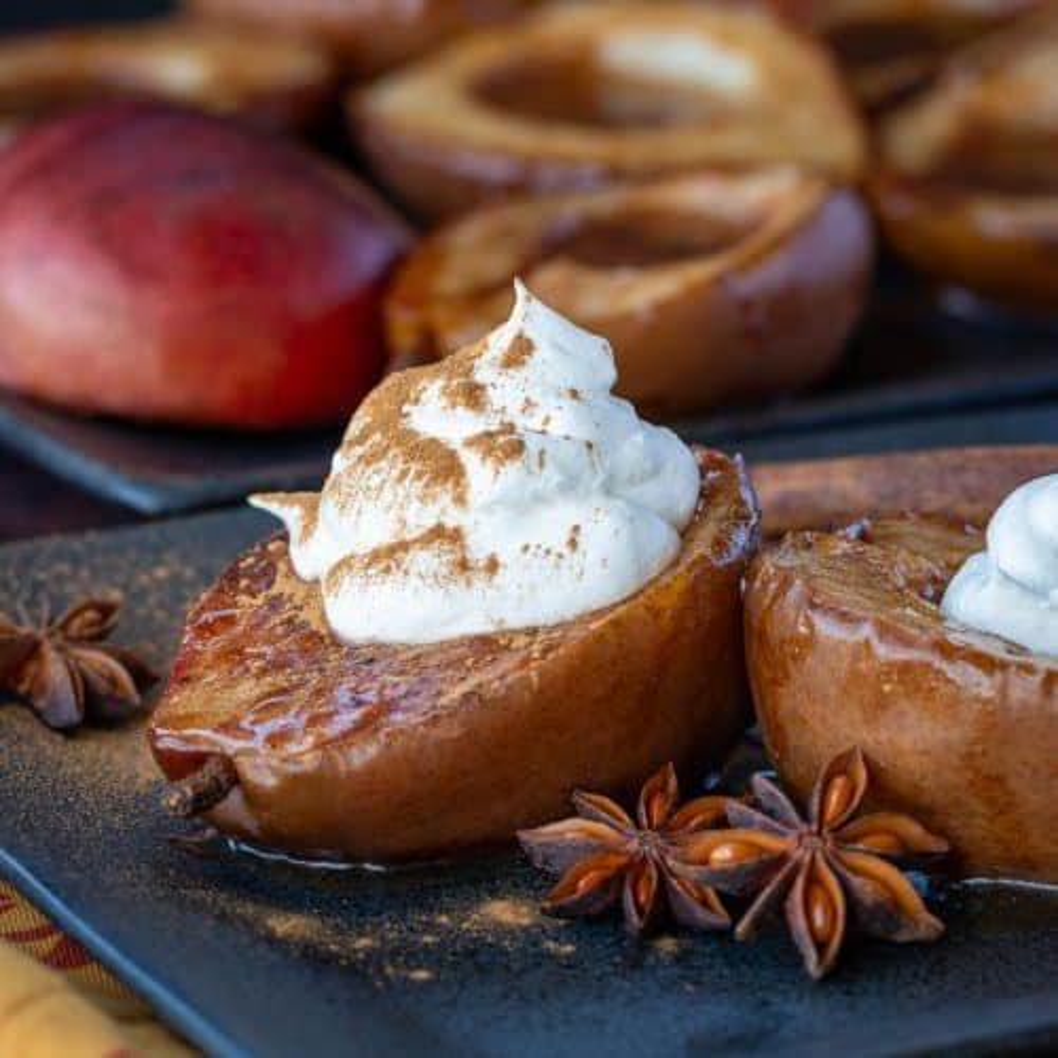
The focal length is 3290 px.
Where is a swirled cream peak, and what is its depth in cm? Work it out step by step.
Pixel: (494, 491)
Edges: (295, 563), (671, 432)
Apparent size = sqrt((671 - 295)^2 + (563 - 432)^2) = 398 px
Physical size ≈ 4.9 cm
Depth = focal length * physical size / apparent size = 3290 * 4.9 / 398 = 40.5 cm
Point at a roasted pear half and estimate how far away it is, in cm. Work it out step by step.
Pixel: (455, 701)
Edges: (155, 756), (739, 650)
Apparent size = sqrt((739 - 155)^2 + (756 - 650)^2) = 594 px
Physical size ≈ 7.1 cm
Depth = focal length * physical size / apparent size = 3290 * 7.1 / 594 = 39.3 cm
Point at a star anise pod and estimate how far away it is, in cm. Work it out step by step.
Pixel: (819, 864)
Edges: (692, 838), (942, 925)
Apparent size = sqrt((942 - 692)^2 + (925 - 838)^2) = 265 px
Physical size ≈ 3.0 cm
Depth = focal length * physical size / apparent size = 3290 * 3.0 / 265 = 37.2 cm
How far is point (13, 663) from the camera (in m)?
0.444
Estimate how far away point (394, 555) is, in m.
0.398
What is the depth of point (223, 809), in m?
0.395
